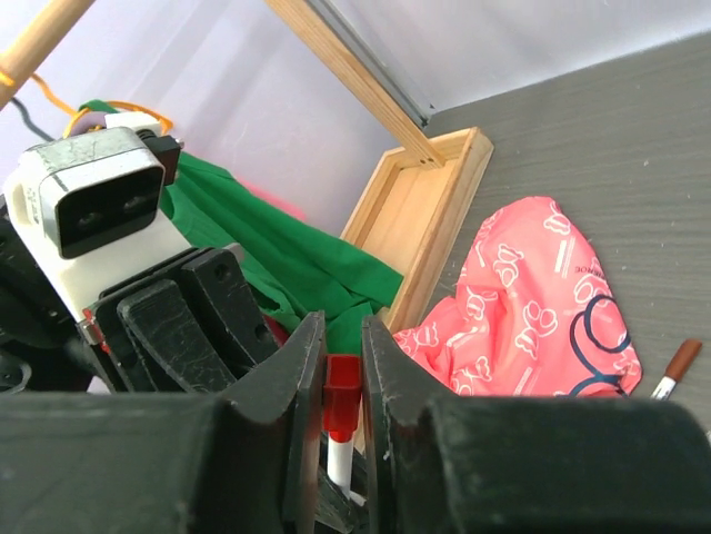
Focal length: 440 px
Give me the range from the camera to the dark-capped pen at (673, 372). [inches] Approximately 15.1 in
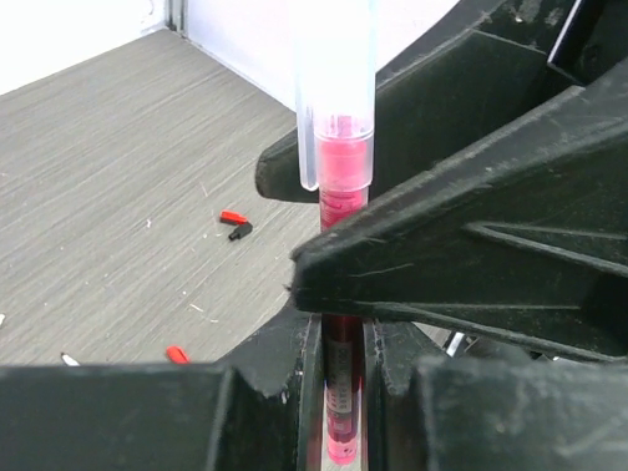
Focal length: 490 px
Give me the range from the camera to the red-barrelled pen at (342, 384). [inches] Approximately 4.9 in
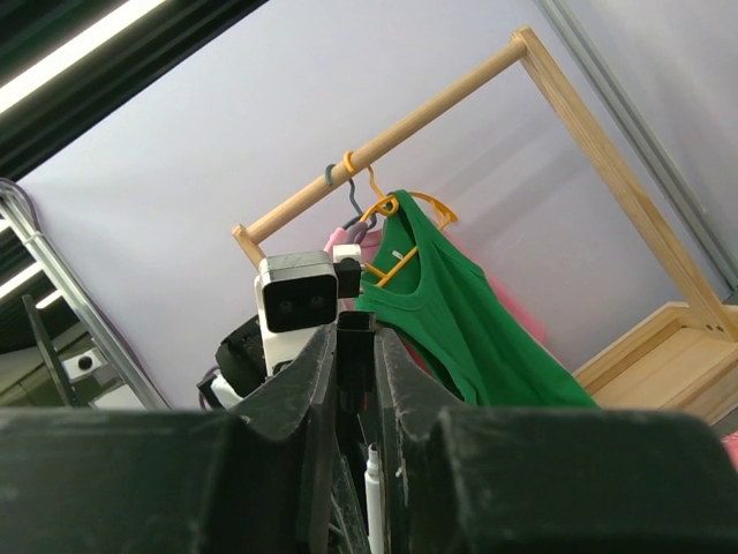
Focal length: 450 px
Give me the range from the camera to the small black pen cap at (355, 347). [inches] Approximately 5.2 in
